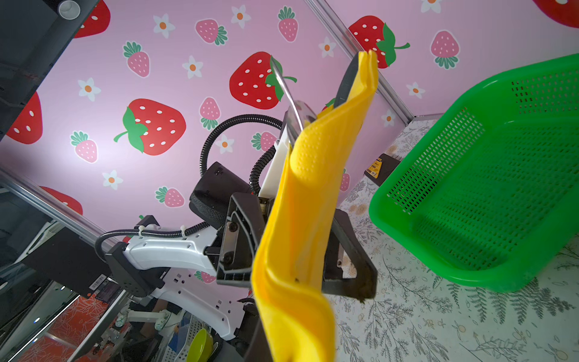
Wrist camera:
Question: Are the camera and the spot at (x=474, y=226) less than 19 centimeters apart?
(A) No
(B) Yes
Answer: (A) No

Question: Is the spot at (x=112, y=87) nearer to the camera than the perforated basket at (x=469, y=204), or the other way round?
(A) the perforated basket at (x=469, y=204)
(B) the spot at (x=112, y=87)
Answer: (A) the perforated basket at (x=469, y=204)

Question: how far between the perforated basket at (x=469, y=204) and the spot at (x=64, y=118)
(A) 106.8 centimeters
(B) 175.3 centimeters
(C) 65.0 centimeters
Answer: (A) 106.8 centimeters

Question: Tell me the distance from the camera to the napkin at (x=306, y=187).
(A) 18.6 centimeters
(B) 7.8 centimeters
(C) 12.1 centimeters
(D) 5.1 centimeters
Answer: (B) 7.8 centimeters

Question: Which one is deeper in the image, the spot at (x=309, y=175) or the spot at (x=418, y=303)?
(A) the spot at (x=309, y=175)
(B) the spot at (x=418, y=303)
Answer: (B) the spot at (x=418, y=303)

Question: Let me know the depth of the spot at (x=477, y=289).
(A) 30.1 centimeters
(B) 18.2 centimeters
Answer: (A) 30.1 centimeters

